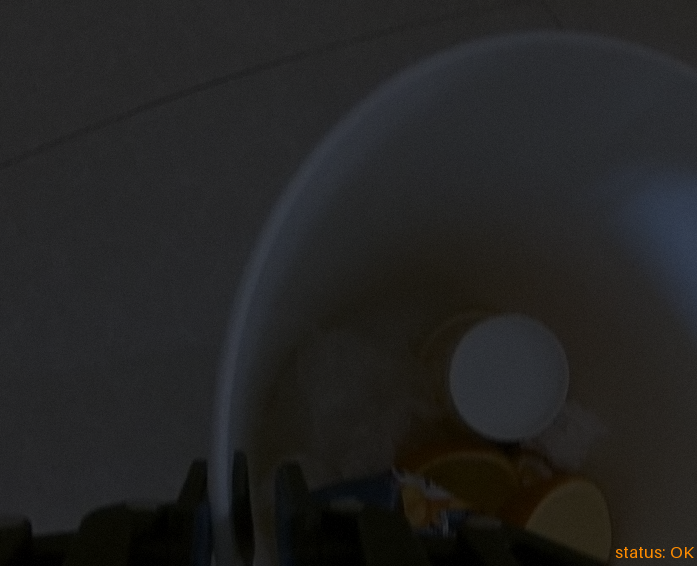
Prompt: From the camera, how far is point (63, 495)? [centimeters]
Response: 36.0

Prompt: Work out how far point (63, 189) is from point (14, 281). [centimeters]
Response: 7.3

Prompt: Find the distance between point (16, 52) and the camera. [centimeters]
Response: 44.0

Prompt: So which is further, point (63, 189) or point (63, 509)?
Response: point (63, 189)

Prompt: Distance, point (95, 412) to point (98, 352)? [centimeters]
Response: 3.9

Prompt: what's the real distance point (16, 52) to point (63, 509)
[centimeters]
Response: 35.3

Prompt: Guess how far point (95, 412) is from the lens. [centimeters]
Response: 37.8

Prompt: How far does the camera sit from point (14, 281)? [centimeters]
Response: 39.1

